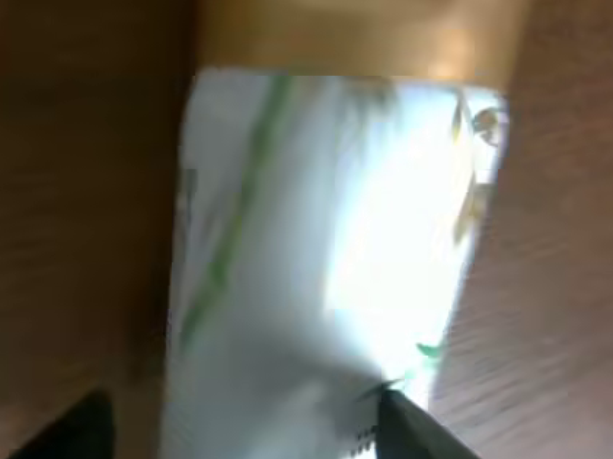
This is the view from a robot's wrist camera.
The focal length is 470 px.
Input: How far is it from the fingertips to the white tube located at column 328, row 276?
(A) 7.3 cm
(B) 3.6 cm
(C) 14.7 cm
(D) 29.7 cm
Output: B
